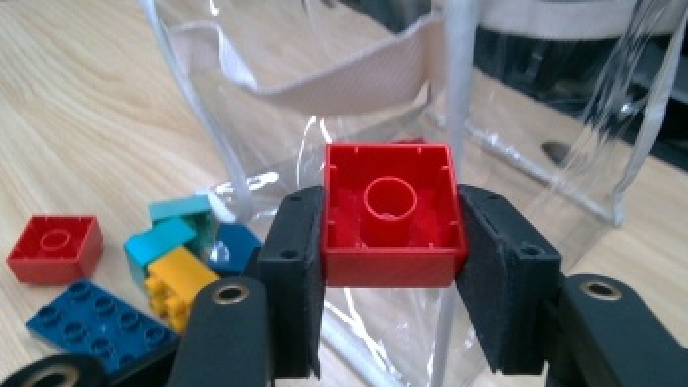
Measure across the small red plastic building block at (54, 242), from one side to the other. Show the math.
Actual span ~ 3.6 cm
Edges: (54, 216), (54, 283)
Span in the image = 283 - 216 = 67 px
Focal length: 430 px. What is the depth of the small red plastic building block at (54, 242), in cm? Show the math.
Distance = focal length * actual span / span in the image = 430 * 3.6 / 67 = 23.1 cm
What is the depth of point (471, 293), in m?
0.088
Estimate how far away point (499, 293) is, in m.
0.075
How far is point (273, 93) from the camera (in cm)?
16.8
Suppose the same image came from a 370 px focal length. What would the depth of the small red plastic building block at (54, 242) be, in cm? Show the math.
Distance = focal length * actual span / span in the image = 370 * 3.6 / 67 = 19.9 cm
